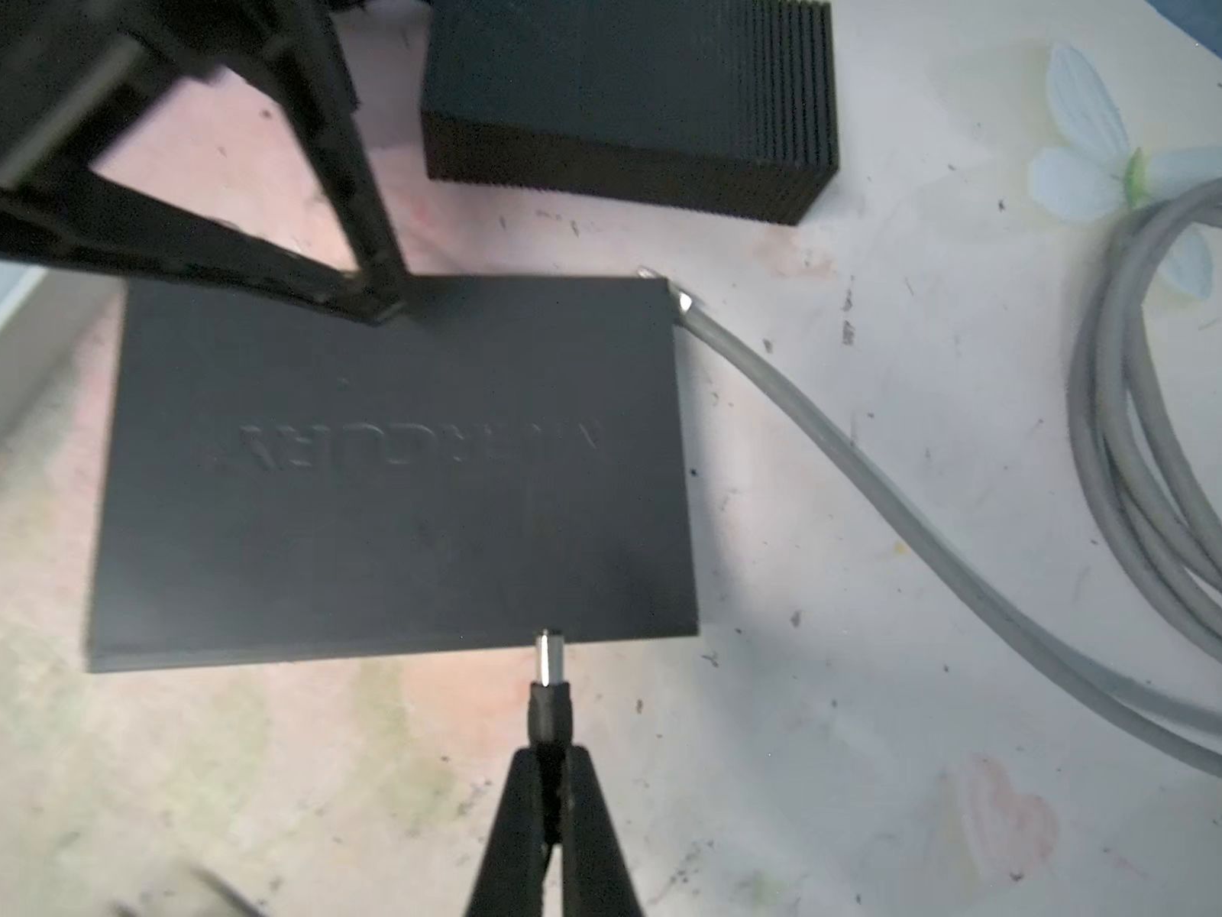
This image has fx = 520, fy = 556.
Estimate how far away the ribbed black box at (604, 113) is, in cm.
17.8
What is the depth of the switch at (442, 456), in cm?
14.3
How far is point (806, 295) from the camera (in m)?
0.197
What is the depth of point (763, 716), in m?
0.168
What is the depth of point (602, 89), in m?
0.173
